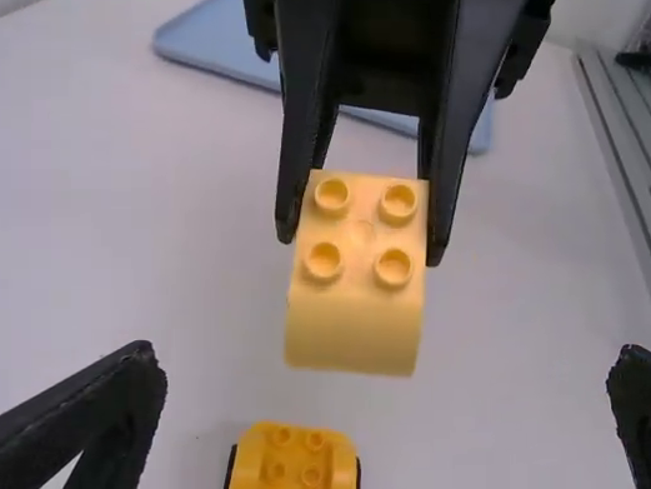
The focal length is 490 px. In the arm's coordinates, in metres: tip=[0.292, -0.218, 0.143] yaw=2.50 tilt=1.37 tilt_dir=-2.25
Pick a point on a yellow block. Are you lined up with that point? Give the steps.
Yellow block: pixel (357, 320)
Where the gripper would land if it went straight down: below the image
Gap right in the image ≈ -0.005 m
Gap up in the image ≈ 0.015 m
Image right, in the arm's axes = (cos(yaw), sin(yaw)) = (cos(2.50), sin(2.50)) = (-0.801, 0.598)
Image up, in the arm's axes = (-sin(yaw), cos(yaw)) = (-0.598, -0.801)
Move = gap right × image right + gap up × image up = -0.005 × (-0.801, 0.598) + 0.015 × (-0.598, -0.801) = (-0.005, -0.015) m
Target = tip + move = (0.292, -0.218) + (-0.005, -0.015) = (0.287, -0.233) m
Length of the move = √((-0.005)² + (-0.015)²) = 0.016 m
Lined up (within 0.02 m)? 0.016 < 0.02, so yes
